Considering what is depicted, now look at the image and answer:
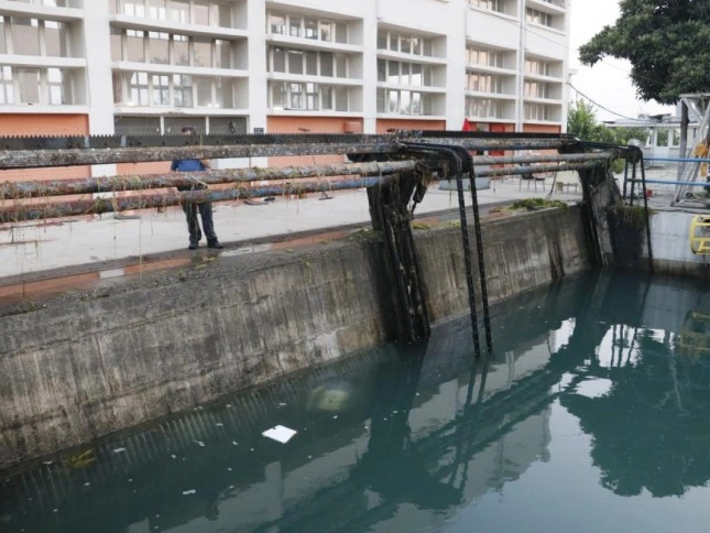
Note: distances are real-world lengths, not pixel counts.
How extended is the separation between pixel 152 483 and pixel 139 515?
48 cm

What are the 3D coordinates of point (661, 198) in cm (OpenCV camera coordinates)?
(742, -164, 1740)

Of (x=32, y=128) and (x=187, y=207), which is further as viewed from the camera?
(x=32, y=128)

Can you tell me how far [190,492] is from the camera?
6.41 metres

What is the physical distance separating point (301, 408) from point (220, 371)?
39.3 inches

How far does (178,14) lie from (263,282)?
12.2m

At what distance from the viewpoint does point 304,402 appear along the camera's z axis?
27.4 ft

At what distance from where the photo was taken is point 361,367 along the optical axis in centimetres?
954

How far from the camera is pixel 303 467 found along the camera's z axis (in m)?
7.07

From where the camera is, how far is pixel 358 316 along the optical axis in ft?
32.8

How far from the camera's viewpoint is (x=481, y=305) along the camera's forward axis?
12630 mm

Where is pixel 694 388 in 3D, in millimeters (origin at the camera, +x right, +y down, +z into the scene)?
(4505, 1616, 9531)

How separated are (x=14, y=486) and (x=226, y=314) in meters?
2.84

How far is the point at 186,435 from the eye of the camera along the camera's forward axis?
24.0 ft

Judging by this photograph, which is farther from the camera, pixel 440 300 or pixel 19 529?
pixel 440 300

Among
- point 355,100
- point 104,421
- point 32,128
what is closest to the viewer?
point 104,421

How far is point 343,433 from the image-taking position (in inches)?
306

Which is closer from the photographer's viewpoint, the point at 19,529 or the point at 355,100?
the point at 19,529

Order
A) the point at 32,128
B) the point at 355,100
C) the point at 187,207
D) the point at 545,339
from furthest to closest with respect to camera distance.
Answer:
the point at 355,100 → the point at 32,128 → the point at 545,339 → the point at 187,207

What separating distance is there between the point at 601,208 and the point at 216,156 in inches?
423

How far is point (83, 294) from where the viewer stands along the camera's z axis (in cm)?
726

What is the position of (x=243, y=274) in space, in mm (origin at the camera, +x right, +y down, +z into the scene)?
(-1310, 97, 8538)

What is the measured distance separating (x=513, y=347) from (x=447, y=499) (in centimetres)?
470
